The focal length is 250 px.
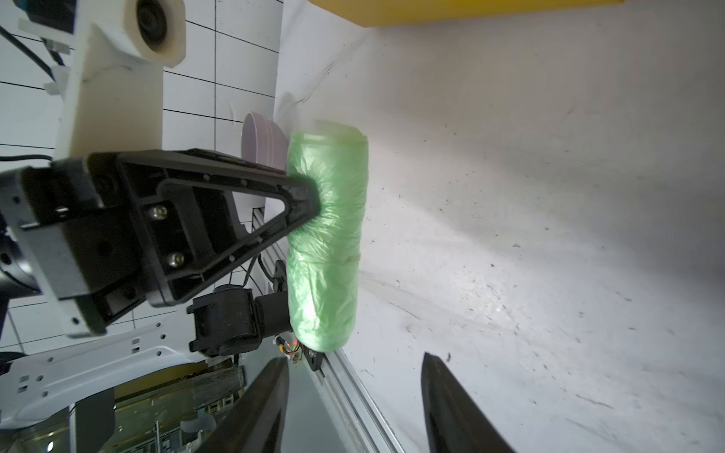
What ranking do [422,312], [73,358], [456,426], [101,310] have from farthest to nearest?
[73,358], [422,312], [101,310], [456,426]

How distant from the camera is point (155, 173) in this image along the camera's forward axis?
109 millimetres

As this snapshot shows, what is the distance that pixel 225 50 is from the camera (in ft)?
1.60

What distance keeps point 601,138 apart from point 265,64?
57.8cm

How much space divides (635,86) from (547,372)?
144 mm

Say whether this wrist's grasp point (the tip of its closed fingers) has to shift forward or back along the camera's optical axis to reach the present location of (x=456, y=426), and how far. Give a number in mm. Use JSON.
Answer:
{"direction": "back", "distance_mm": 28}

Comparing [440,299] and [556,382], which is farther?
[440,299]

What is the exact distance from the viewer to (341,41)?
1.008 feet

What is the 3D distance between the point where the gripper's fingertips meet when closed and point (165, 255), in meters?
0.10

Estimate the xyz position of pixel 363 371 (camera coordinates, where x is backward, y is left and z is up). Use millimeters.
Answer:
(-294, -11, -157)

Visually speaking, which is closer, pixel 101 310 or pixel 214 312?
pixel 101 310

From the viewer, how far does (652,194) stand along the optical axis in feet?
0.37

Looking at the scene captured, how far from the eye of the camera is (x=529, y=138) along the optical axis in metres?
0.15

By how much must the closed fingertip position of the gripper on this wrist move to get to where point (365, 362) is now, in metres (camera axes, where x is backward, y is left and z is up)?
(-0.195, -0.013, -0.094)

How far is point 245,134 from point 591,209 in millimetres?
481

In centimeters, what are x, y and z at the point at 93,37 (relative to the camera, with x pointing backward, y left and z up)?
(-10.5, 10.8, 7.3)

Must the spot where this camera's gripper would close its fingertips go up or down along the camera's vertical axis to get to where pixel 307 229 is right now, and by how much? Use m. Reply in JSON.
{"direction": "up", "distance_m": 0.049}

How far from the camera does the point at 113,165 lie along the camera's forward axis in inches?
4.07

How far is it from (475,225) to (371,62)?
19.1cm

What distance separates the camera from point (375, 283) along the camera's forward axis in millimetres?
270

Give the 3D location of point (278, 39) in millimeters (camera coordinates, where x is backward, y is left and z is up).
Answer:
(-523, 155, 359)

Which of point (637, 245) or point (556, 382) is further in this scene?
point (556, 382)

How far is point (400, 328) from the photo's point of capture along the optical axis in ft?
0.80

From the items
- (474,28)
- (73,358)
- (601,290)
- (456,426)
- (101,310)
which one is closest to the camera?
(456,426)

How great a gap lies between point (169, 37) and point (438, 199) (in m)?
0.19

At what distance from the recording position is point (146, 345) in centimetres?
31.6

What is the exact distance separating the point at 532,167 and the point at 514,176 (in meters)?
0.01
